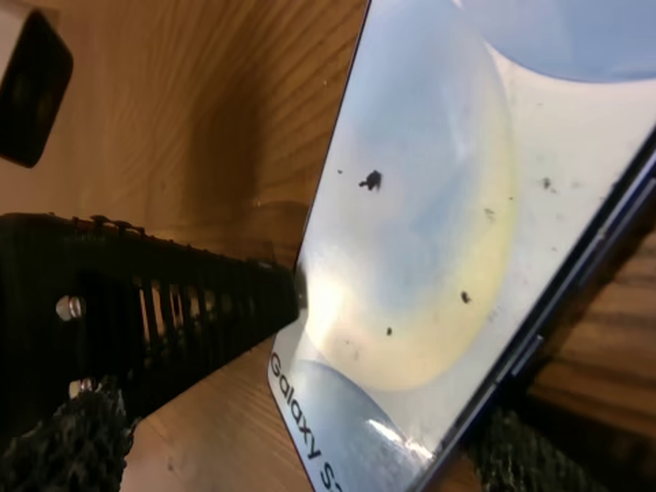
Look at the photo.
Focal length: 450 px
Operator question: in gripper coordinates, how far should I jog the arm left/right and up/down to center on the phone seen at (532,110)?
Move the gripper 41mm right and 60mm up.
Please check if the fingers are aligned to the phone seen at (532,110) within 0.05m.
No
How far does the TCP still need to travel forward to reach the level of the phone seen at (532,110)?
Roughly 13mm ahead of the tips.
